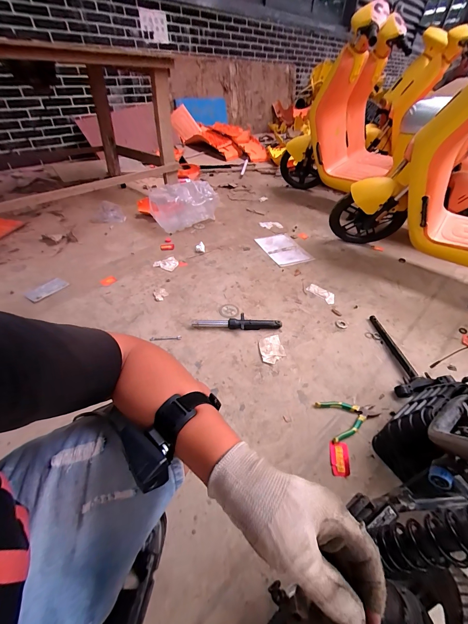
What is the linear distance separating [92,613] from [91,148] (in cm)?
252.8

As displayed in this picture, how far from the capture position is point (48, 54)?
101.0 cm

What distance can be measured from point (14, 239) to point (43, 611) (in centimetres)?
171.7

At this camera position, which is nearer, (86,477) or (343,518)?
(343,518)

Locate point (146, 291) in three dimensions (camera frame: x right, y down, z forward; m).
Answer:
(-0.411, -0.098, 1.257)

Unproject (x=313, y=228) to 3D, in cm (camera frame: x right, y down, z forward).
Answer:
(55.6, -58.7, 187.4)

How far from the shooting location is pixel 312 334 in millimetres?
1134

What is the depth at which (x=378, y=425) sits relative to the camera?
85.4cm

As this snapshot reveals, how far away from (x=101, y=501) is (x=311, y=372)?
2.620 feet

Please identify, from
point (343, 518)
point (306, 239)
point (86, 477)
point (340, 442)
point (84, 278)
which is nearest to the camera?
point (343, 518)

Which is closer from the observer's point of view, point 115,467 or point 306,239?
point 115,467

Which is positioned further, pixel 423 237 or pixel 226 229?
pixel 226 229

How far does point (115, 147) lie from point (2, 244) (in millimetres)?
1123

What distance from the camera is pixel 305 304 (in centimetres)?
126.9

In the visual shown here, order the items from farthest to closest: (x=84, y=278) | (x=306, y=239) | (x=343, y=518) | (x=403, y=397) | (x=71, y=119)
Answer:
1. (x=71, y=119)
2. (x=306, y=239)
3. (x=84, y=278)
4. (x=403, y=397)
5. (x=343, y=518)

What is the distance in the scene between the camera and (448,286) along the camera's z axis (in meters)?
1.474

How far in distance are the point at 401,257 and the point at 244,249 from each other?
3.198 ft

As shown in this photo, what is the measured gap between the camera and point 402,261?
162.7cm

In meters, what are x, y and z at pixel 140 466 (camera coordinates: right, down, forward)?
(-0.093, 0.153, 0.264)

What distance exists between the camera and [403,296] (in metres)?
1.381

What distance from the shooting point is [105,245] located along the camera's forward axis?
148.1 centimetres

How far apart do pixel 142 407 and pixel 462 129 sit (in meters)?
1.444

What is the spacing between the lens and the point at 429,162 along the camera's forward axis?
1.136 metres
